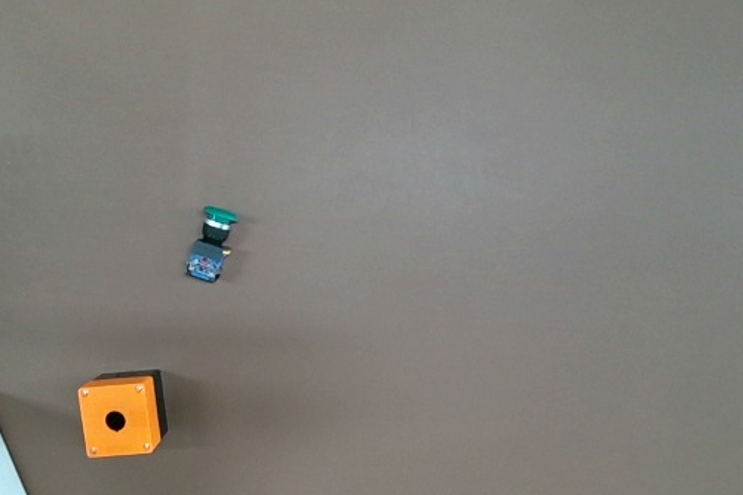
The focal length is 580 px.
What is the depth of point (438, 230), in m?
0.646
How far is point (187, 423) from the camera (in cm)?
67.5
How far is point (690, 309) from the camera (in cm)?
65.9
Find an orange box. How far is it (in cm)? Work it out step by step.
Position in the image: (120, 403)
Edges: (82, 418), (163, 409)
Size in pixels = √((163 − 82)² + (418 − 409)²) = 81 px
True size ≈ 8.4 cm
Depth = focal length × true size / size in pixels = 580 × 8.4 / 81 = 60.1 cm
